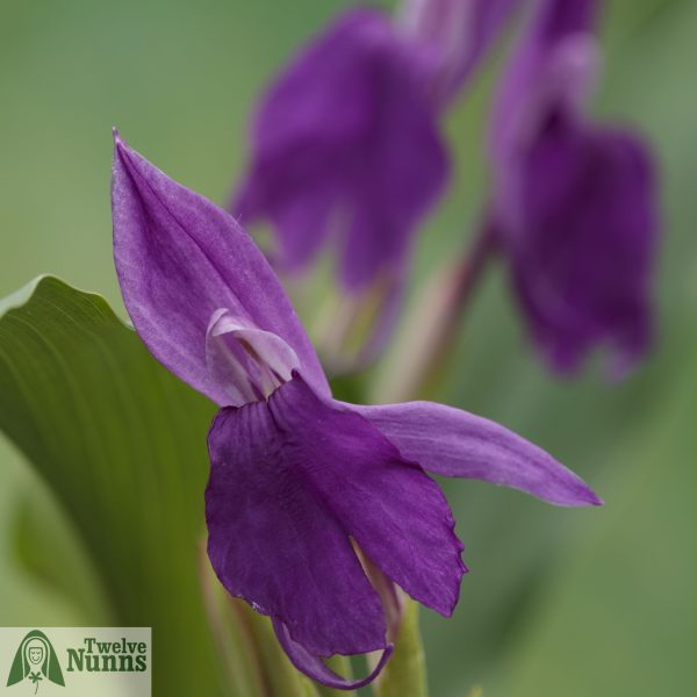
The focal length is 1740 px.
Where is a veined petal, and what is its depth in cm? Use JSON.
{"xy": [315, 518], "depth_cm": 13.2}
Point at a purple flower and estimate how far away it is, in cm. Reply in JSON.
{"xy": [299, 438], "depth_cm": 13.2}
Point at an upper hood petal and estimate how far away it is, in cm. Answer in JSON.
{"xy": [193, 274], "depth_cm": 13.3}
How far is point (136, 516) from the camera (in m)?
0.171
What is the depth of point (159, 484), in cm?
17.1
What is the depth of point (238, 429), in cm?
13.2
